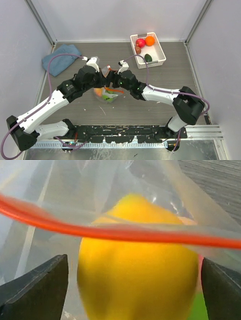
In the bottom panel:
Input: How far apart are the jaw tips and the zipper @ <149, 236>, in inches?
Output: 1.0 in
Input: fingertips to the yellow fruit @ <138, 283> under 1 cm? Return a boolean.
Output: false
